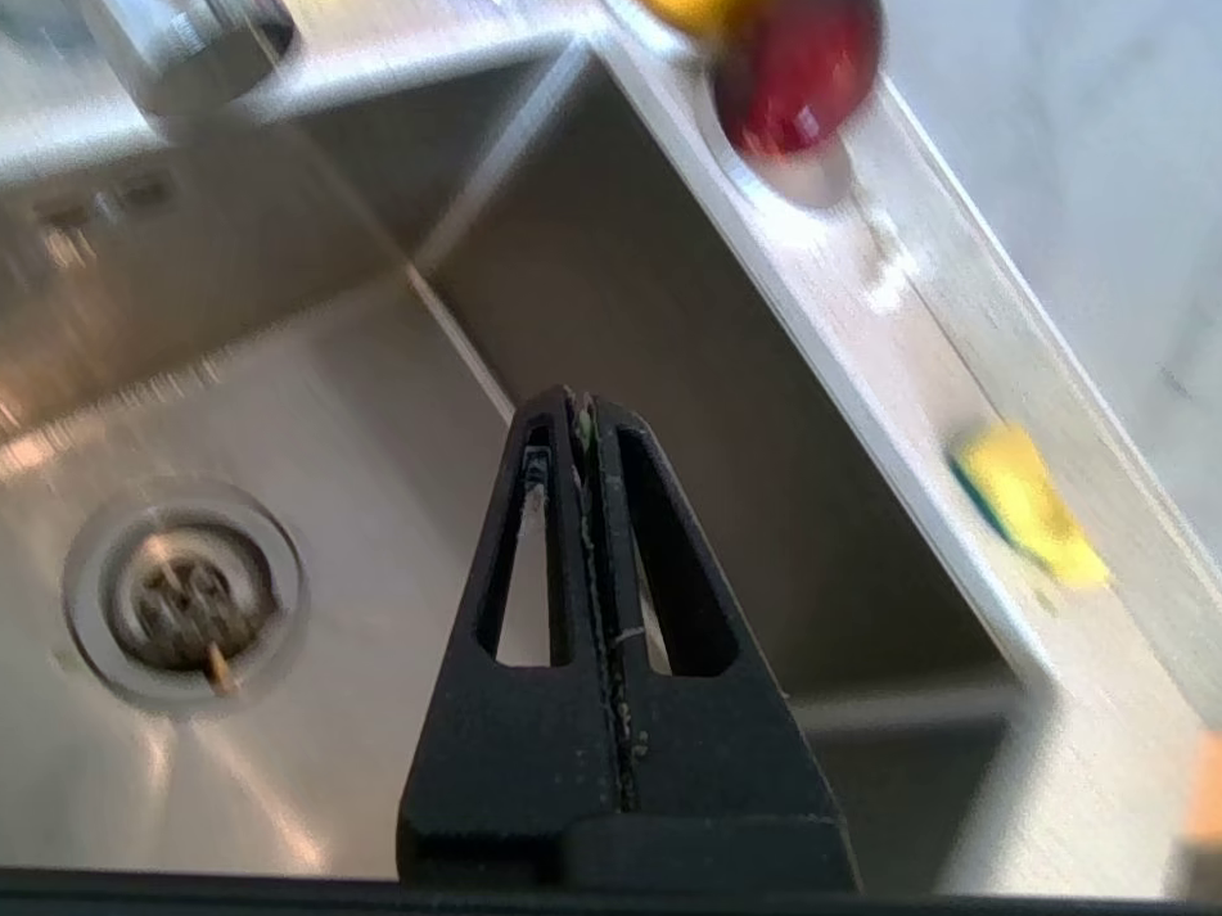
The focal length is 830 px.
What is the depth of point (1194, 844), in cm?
40.1
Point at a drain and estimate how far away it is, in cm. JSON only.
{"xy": [180, 567], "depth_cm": 39.4}
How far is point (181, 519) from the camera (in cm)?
40.2
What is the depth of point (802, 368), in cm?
41.8
